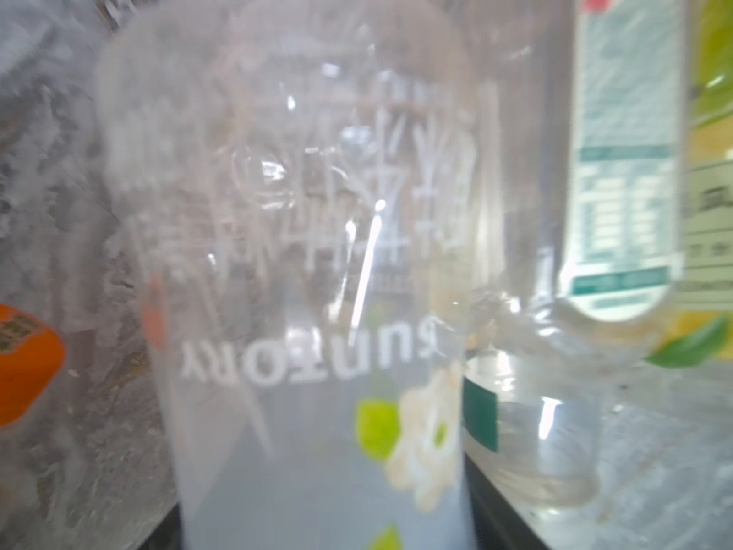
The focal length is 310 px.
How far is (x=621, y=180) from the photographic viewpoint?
7.6 centimetres

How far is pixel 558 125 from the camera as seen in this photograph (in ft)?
0.24

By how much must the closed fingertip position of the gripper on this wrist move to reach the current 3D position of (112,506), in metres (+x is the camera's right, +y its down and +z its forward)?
(-0.085, 0.027, 0.012)

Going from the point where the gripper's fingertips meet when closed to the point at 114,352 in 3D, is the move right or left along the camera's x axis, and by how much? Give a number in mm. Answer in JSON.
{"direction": "left", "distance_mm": 85}

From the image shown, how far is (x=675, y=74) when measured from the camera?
0.08 metres

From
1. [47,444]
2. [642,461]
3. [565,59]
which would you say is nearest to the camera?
[565,59]

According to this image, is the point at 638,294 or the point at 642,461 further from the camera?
the point at 642,461

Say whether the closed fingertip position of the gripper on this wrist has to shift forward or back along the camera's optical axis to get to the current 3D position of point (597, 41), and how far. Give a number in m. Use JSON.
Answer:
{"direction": "back", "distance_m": 0.020}

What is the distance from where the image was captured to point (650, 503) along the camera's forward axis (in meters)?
0.15

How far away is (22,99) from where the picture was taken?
0.10 m

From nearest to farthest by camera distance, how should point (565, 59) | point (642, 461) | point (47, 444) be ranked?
point (565, 59), point (47, 444), point (642, 461)

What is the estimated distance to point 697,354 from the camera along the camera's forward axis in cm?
9.9

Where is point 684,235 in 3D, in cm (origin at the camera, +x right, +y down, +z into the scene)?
(7.8, -0.9, 8.5)

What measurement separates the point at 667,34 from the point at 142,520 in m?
0.20

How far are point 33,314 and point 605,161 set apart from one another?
0.18 m

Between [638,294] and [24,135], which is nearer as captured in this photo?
[638,294]

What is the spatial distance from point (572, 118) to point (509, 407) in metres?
0.07

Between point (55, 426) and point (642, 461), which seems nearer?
point (55, 426)

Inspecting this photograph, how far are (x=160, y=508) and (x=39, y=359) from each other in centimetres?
6.9

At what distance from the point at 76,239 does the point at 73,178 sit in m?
0.02

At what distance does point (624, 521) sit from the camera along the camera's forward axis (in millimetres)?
147

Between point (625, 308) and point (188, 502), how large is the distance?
0.11 meters

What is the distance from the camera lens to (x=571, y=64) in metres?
0.07

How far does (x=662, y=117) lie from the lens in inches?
3.07

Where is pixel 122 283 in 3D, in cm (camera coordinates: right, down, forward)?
(-9.2, 0.3, 10.8)

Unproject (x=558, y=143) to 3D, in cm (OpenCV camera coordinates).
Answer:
(4.2, -2.7, 7.3)

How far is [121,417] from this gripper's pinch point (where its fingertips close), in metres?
0.08
